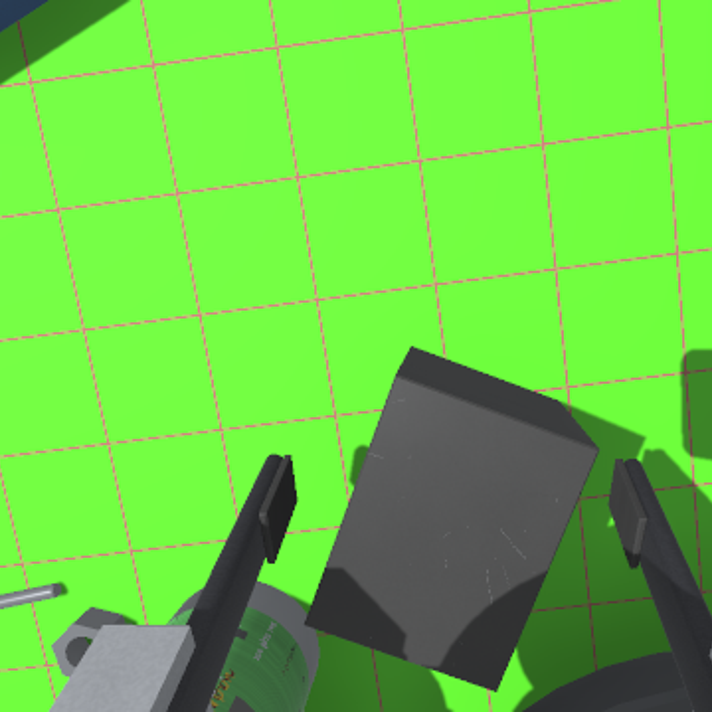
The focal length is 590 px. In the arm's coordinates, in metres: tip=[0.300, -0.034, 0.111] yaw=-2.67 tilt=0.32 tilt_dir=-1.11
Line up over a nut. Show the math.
Nut: pixel (76, 643)
Spot straight below the gripper: (452, 443)
Offset right in the picture ≈ -0.127 m
Offset up in the picture ≈ -0.071 m
Picture right, in the arm's axes = (cos(yaw), sin(yaw)) = (cos(-2.67), sin(-2.67)) = (-0.891, -0.454)
Picture up, in the arm's axes = (-sin(yaw), cos(yaw)) = (0.454, -0.891)
Move = offset right · picture right + offset up · picture up = -0.127 · (-0.891, -0.454) + (-0.071) · (0.454, -0.891) = (0.081, 0.121) m
New position = tip + move = (0.300, -0.034) + (0.081, 0.121) = (0.381, 0.087) m
Length of the move = √(0.081² + 0.121²) = 0.146 m
Already lined up (within 0.02 m)? 0.146 ≥ 0.02, so no
